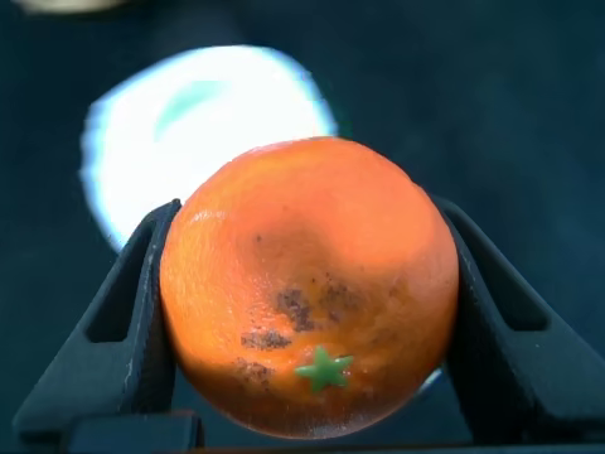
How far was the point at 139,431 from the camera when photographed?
0.059 m

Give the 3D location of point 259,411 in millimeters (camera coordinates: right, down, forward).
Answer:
(-9, 36, 79)

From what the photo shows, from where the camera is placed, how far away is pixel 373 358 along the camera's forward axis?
0.253 ft

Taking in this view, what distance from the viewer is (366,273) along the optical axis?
0.077m

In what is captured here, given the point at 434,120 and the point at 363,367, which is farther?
the point at 434,120

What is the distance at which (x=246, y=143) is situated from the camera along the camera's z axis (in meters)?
0.193

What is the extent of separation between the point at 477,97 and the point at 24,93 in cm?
24.5

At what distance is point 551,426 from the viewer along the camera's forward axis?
0.066 m

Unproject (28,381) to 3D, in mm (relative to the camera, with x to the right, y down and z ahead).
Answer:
(-114, 65, 159)

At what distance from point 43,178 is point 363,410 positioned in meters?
0.156

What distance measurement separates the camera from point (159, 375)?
0.269ft

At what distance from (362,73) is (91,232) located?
16.1cm

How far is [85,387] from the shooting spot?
6.6cm

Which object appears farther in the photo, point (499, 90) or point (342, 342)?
point (499, 90)

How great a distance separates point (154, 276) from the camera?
0.089m

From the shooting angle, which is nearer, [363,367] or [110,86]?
[363,367]

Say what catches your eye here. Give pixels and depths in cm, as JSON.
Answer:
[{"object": "round white roll", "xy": [199, 133], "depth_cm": 18.6}]

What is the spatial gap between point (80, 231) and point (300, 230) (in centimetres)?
13.2
